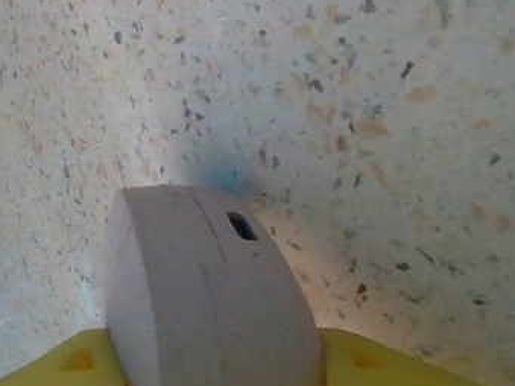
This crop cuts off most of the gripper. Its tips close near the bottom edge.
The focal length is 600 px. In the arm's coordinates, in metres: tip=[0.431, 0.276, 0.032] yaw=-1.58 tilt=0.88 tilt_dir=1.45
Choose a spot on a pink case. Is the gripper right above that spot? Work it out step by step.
Pink case: at (208, 354)
Going straight down, the gripper lands at: (320, 312)
Offset right in the image ≈ 0.009 m, after correcting for the viewing angle (in raw pixels, the point is left of the landing spot)
Offset up in the image ≈ 0.014 m, after correcting for the viewing angle (in raw pixels, the point is below the landing spot)
Image right, in the arm's axes = (cos(yaw), sin(yaw)) = (cos(-1.58), sin(-1.58)) = (-0.009, -1.000)
Image up, in the arm's axes = (-sin(yaw), cos(yaw)) = (1.000, -0.009)
Move = offset right × image right + offset up × image up = 0.009 × (-0.009, -1.000) + 0.014 × (1.000, -0.009) = (0.014, -0.009) m
Goal = tip + move = (0.431, 0.276) + (0.014, -0.009) = (0.445, 0.267) m
Distance to move = √(0.014² + (-0.009)²) = 0.017 m
Lined up (within 0.02 m)? 0.017 < 0.02, so yes
